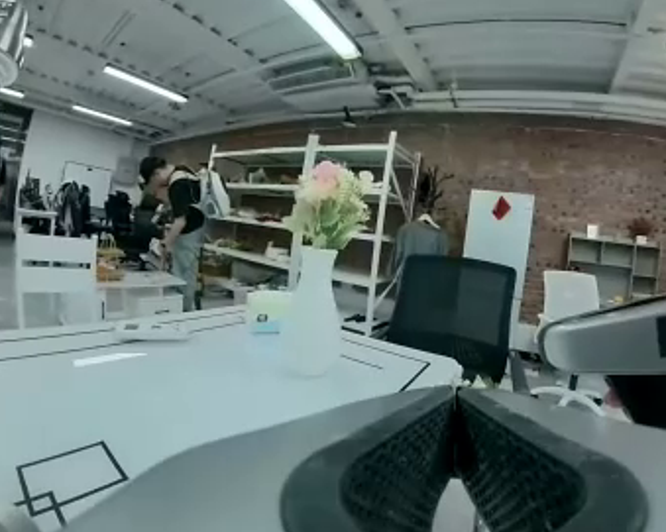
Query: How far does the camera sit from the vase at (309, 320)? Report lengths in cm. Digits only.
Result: 47
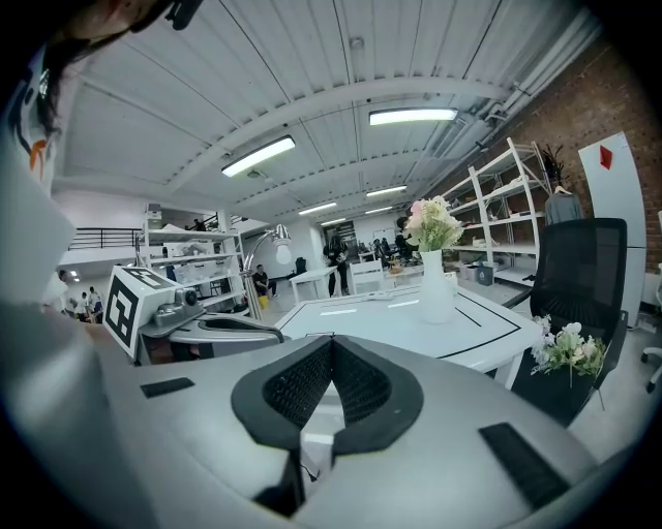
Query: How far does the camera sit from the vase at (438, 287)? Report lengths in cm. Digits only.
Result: 37
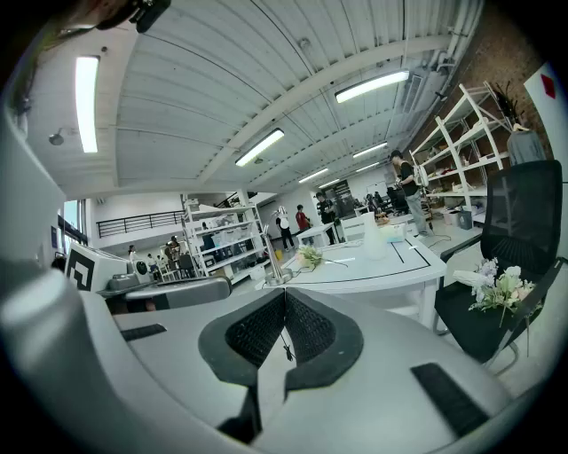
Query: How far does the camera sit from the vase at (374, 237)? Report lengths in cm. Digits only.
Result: 50
